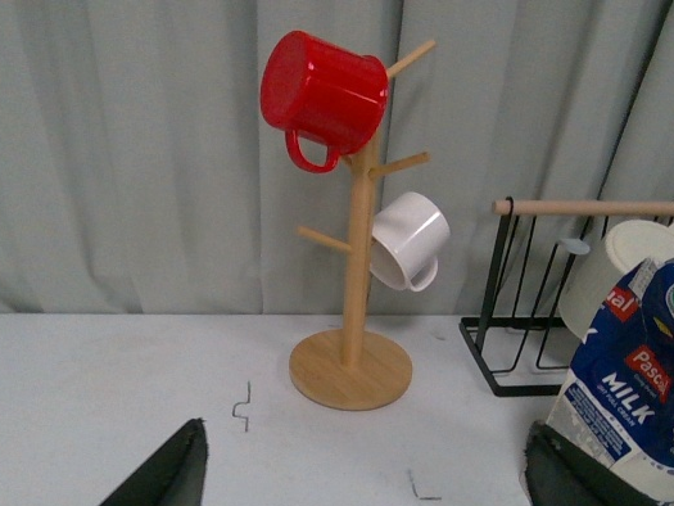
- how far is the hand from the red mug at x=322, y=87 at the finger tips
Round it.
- 12 inches
